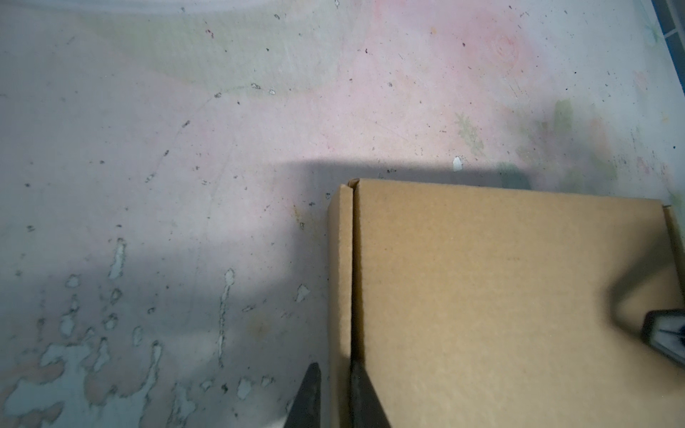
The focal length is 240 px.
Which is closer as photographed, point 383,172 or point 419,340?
point 419,340

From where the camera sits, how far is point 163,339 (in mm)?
107

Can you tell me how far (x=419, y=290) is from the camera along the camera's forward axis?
105 millimetres

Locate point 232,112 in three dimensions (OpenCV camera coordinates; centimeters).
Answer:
(-5.5, -6.2, 13.2)

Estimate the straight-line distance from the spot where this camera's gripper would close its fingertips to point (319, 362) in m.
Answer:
0.038

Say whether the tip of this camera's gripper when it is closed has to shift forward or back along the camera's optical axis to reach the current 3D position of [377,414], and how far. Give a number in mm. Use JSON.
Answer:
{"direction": "back", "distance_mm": 26}

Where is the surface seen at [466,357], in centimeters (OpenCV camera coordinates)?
(5.8, 5.1, 10.5)

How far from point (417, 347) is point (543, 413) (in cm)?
6.9

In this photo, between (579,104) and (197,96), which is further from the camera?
(579,104)

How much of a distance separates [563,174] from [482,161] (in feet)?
0.359

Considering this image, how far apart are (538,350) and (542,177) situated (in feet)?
0.580

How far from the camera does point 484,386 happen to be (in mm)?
104

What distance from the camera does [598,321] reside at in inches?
4.89

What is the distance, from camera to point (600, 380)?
0.118 meters

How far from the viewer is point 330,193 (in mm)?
145

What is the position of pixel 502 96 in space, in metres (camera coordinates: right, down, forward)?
(0.154, -0.116, 0.218)

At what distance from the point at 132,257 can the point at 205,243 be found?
30mm

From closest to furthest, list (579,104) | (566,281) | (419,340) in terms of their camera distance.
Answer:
1. (419,340)
2. (566,281)
3. (579,104)

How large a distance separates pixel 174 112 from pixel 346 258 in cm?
11.2

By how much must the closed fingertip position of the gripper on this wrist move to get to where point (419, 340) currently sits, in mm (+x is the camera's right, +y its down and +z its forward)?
(37, -9, 7)

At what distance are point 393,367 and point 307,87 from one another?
15.1 cm

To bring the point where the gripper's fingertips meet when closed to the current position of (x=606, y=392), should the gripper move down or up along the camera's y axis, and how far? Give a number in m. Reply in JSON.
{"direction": "down", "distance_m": 0.022}

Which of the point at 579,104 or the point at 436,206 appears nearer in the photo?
the point at 436,206

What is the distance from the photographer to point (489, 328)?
110mm

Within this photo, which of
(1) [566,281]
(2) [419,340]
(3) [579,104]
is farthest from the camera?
(3) [579,104]

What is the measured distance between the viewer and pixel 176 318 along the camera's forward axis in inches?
4.33

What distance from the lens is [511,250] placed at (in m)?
0.120
